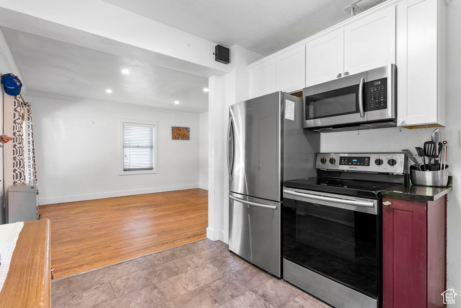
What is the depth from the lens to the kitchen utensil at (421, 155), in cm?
178.9
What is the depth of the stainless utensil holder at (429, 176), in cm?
169.6
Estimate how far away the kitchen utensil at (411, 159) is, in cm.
186.1
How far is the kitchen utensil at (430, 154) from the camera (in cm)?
173.7
